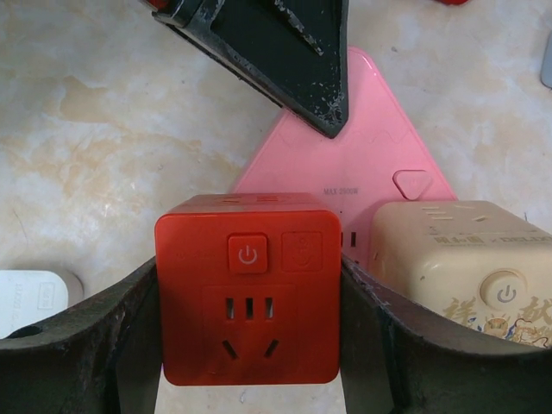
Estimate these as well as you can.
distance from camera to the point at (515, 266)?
12.2 centimetres.
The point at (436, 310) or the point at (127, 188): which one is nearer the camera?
The point at (436, 310).
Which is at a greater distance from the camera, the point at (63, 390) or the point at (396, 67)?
The point at (396, 67).
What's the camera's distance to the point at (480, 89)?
23.5 centimetres.
